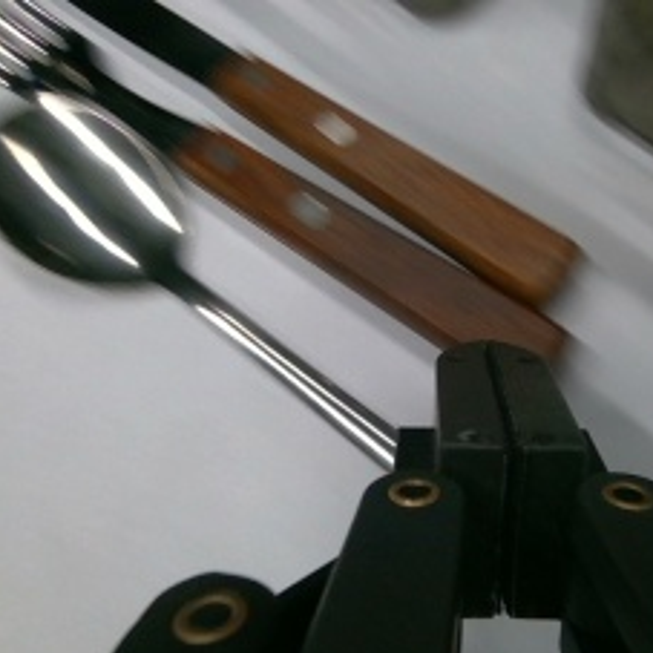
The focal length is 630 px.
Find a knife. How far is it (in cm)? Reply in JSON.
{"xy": [519, 251], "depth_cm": 12.2}
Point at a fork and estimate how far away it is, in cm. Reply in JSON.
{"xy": [10, 38], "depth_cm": 17.3}
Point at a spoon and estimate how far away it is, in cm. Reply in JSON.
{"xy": [79, 185], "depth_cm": 15.2}
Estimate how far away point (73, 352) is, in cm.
13.6
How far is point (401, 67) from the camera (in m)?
0.156
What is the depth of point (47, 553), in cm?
12.0
